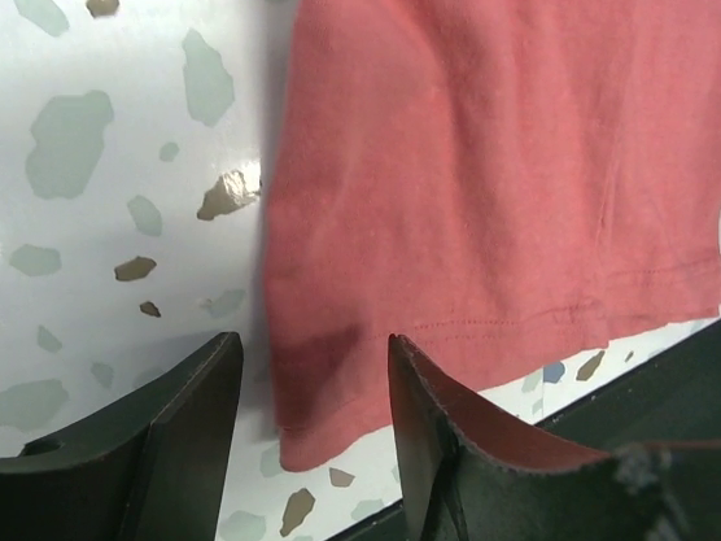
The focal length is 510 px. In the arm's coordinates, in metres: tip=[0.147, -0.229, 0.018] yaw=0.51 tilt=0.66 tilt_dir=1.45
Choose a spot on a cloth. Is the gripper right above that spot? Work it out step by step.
Cloth: pixel (515, 125)
Spot straight below the gripper: (301, 330)
Gap right in the image ≈ 0.082 m
Gap up in the image ≈ 0.059 m
Image right, in the arm's axes = (cos(yaw), sin(yaw)) = (cos(0.51), sin(0.51)) = (0.873, 0.488)
Image up, in the arm's axes = (-sin(yaw), cos(yaw)) = (-0.488, 0.873)
Move = gap right * image right + gap up * image up = 0.082 * (0.873, 0.488) + 0.059 * (-0.488, 0.873) = (0.043, 0.092) m
New position = tip + move = (0.147, -0.229) + (0.043, 0.092) = (0.190, -0.137) m
Length of the move = sqrt(0.043^2 + 0.092^2) = 0.102 m
Lined up (within 0.02 m)? 0.102 >= 0.02, so no
